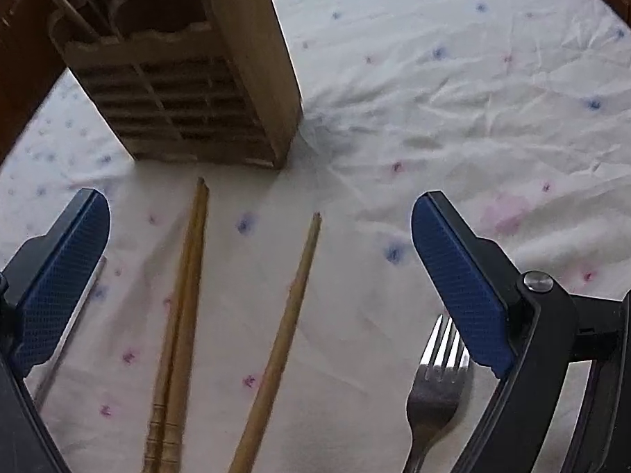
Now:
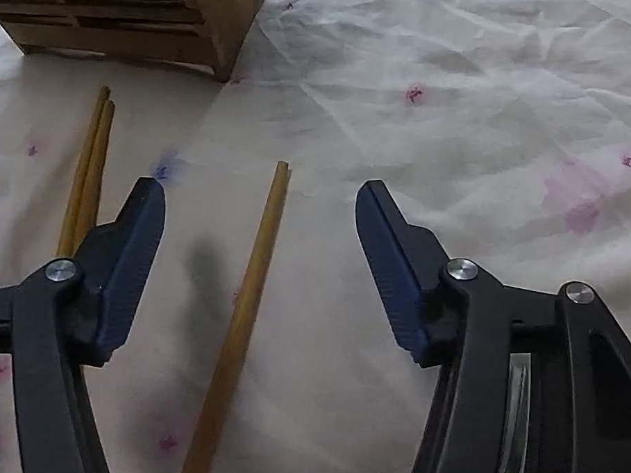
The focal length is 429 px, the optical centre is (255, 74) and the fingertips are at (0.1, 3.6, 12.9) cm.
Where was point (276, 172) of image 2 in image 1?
[313, 219]
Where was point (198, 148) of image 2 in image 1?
[265, 210]
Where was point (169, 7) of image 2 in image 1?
[243, 126]
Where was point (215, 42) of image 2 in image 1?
[273, 146]
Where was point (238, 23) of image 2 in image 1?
[286, 134]
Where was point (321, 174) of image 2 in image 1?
[340, 218]
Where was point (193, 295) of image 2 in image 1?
[263, 290]
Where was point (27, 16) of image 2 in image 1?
[142, 133]
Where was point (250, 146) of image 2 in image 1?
[296, 206]
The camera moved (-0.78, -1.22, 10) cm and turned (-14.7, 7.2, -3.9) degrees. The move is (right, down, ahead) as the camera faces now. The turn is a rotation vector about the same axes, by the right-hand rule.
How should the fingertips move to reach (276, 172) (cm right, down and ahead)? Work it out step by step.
In image 1: (313, 219)
Lens distortion: too large to triangulate
Depth ~ 14.0 cm
Right of the camera = (x - centre x) * depth / focal length = (276 - 255) * 14.0 / 429 = 0.7 cm
Down from the camera = (y - centre y) * depth / focal length = (172 - 74) * 14.0 / 429 = 3.2 cm
Offset = (right, down, depth) - fingertips = (0.7, 3.2, 14.0) - (0.1, 3.6, 12.9) = (0.6, -0.4, 1.1) cm
Between the fingers? maybe
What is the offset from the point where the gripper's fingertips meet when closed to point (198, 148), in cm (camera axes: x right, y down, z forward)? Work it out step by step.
In image 1: (265, 210)
Lens distortion: too large to triangulate
Depth ~ 15.3 cm
Right of the camera = (x - centre x) * depth / focal length = (198 - 255) * 15.3 / 429 = -2.0 cm
Down from the camera = (y - centre y) * depth / focal length = (148 - 74) * 15.3 / 429 = 2.6 cm
Offset = (right, down, depth) - fingertips = (-2.0, 2.6, 15.3) - (0.1, 3.6, 12.9) = (-2.1, -1.0, 2.4) cm
Between the fingers? no
